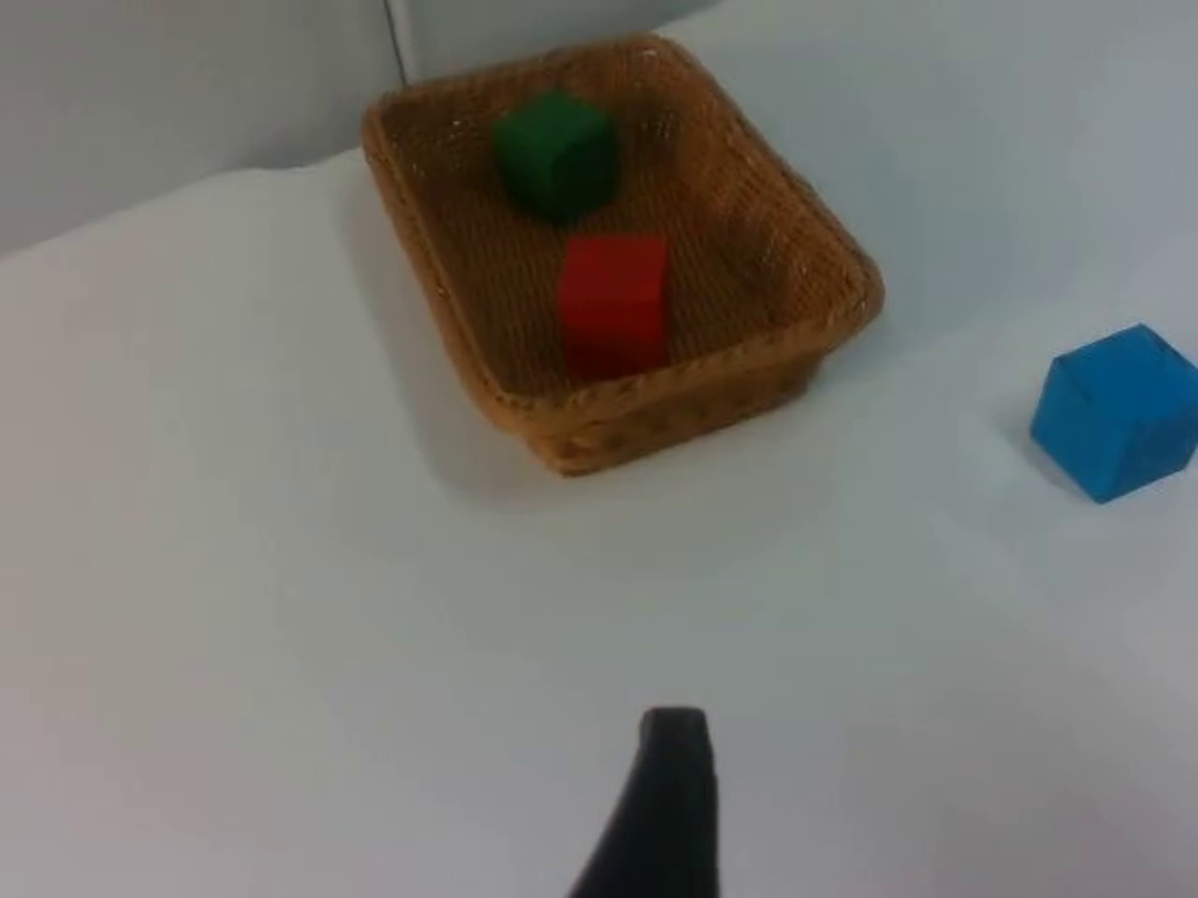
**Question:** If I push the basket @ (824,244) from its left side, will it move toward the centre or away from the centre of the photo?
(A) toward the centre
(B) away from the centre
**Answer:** (B) away from the centre

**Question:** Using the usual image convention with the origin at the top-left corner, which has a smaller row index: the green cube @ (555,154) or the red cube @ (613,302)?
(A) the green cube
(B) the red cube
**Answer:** (A) the green cube

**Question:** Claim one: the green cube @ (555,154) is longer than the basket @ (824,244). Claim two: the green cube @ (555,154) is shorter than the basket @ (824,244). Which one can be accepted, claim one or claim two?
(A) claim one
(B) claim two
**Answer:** (B) claim two

